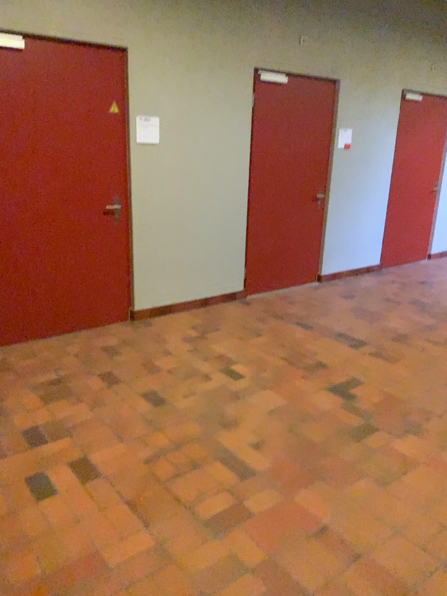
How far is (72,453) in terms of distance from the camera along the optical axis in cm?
247

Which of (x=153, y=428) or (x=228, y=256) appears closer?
(x=153, y=428)

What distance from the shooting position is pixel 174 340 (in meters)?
3.98

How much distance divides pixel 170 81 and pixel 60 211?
1392 mm

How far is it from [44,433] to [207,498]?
1000 mm

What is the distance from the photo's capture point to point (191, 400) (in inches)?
119

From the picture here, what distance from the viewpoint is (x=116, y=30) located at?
368 cm

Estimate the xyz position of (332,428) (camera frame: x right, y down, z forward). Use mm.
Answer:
(627, 778, 2828)

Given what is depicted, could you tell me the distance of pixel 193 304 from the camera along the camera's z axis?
4727mm

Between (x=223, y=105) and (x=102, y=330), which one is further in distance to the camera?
(x=223, y=105)

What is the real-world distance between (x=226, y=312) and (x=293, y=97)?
7.29 feet

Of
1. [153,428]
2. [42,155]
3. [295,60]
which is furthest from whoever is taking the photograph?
[295,60]

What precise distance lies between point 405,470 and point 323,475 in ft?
1.34

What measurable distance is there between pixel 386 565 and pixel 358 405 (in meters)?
1.29

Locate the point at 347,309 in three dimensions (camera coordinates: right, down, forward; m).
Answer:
(1.17, 0.17, 4.67)

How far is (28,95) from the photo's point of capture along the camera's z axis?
11.3 ft

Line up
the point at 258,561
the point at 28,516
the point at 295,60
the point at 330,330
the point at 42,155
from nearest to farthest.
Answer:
1. the point at 258,561
2. the point at 28,516
3. the point at 42,155
4. the point at 330,330
5. the point at 295,60

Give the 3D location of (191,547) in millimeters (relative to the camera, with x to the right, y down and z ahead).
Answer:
(-122, 982, 1910)

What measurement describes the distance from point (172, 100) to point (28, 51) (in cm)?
116

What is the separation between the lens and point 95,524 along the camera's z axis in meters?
2.03

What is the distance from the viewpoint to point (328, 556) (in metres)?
1.91

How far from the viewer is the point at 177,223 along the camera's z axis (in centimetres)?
444

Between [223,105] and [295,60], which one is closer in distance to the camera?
[223,105]
